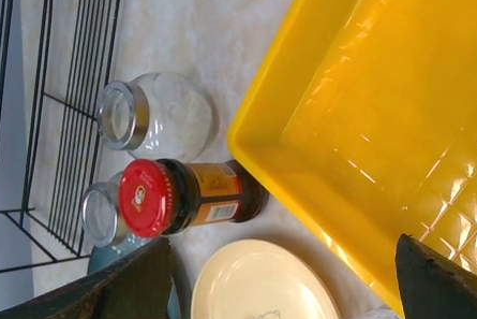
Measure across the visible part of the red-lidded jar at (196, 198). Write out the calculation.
True size ≈ 14.2 cm
Opposite edges: (119, 198), (267, 198)
Size in the image = 267 - 119 = 148 px
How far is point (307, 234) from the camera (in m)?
0.414
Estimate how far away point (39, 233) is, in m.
0.744
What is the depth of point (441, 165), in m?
0.335
